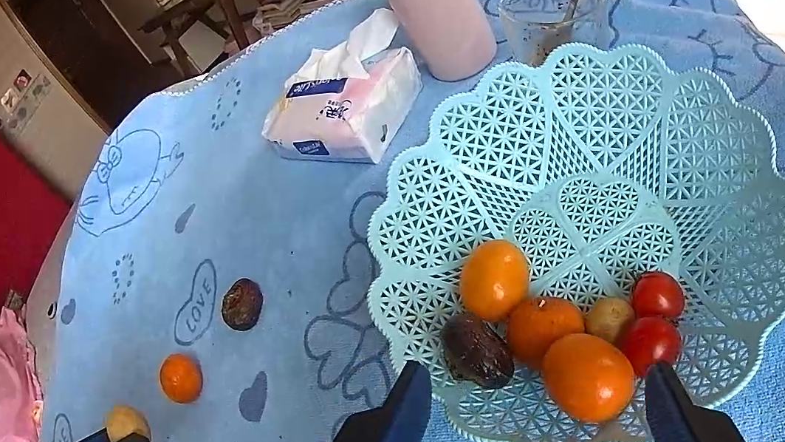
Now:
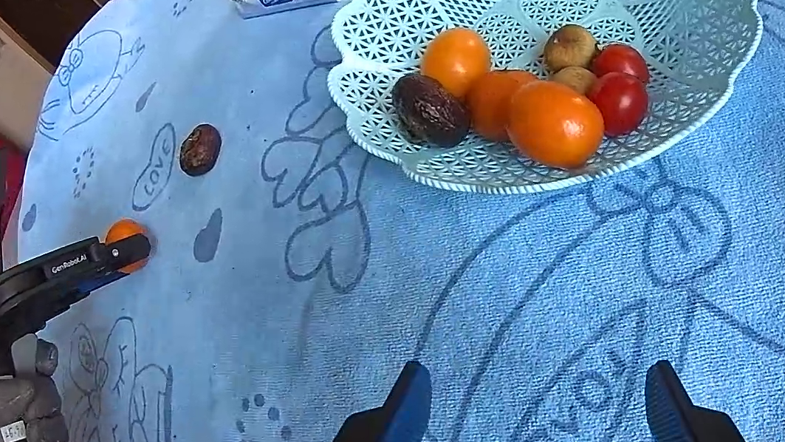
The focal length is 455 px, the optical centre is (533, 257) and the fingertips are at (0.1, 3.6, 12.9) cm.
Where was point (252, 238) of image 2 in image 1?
[298, 413]
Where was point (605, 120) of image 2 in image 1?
[638, 376]
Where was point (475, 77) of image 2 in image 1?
[514, 303]
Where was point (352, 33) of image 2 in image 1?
[389, 237]
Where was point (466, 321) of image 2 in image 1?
out of view
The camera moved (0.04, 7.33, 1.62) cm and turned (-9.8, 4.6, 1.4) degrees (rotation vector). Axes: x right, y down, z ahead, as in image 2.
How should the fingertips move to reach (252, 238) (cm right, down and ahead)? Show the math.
Same point in image 1: (298, 413)
Lens distortion: too large to triangulate
Estimated depth ≈ 24.1 cm
Right of the camera ≈ -17.3 cm
Down from the camera ≈ -1.1 cm
Offset = (right, down, depth) - fingertips = (-17.3, -1.1, 24.1) - (0.1, 3.6, 12.9) = (-17.4, -4.7, 11.2) cm
Would closing now pinch that exact spot? no
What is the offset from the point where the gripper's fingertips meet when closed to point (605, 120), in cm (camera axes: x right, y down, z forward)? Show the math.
Same point in image 1: (638, 376)
Lens distortion: small
Without the rotation = (638, 376) rotated by (9.8, -4.6, -1.4) degrees = (599, 292)
Disparity in y = 292 - 120 = 172 px
Pixels from centre = 292 - 257 = 35 px
Depth = (focal length * move down - pixels from centre * move ahead) / disparity = (455 * 7.33 - 35 * 1.62) / 172 = (3335.15 - 56.7) / 172 = 3278.45 / 172 = 19.1 cm
Right of the camera ≈ 3.1 cm
Down from the camera ≈ -6.0 cm
Offset = (right, down, depth) - fingertips = (3.1, -6.0, 19.1) - (0.1, 3.6, 12.9) = (3.0, -9.6, 6.2) cm
Would closing now pinch that exact spot? no
